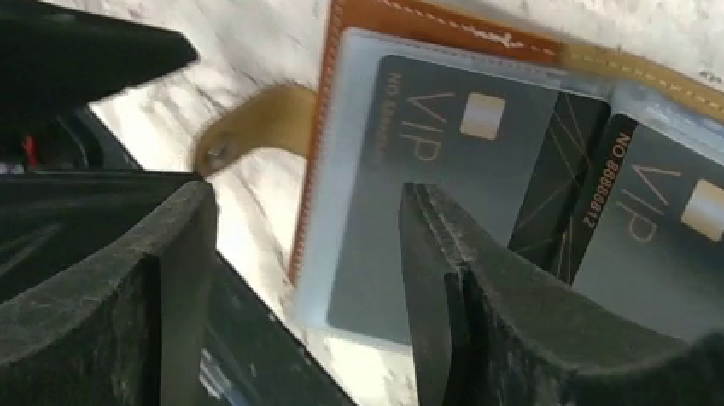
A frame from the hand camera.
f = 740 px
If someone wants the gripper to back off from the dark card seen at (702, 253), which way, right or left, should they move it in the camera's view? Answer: left
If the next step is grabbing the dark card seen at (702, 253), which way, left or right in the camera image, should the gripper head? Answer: right
